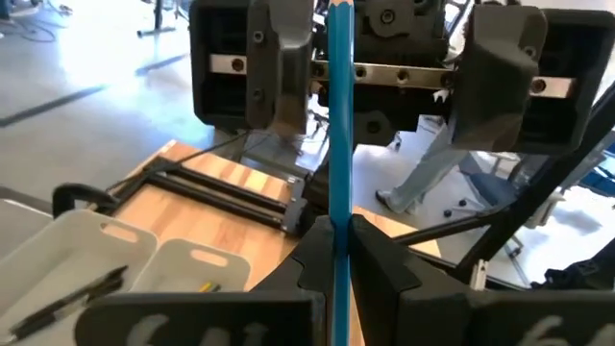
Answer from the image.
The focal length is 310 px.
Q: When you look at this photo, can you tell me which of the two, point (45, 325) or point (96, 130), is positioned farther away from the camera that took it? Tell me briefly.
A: The more distant is point (96, 130).
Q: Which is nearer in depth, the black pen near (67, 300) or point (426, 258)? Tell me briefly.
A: The black pen near (67, 300) is in front.
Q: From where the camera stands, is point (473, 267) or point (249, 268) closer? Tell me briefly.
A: Point (249, 268) is the nearer one.
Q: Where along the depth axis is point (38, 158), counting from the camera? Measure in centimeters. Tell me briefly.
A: The depth is 175.0 cm.
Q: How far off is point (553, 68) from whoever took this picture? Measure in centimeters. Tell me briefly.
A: That's 13.8 cm.
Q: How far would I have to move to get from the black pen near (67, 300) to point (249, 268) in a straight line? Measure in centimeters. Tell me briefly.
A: Roughly 24.1 cm in a straight line.
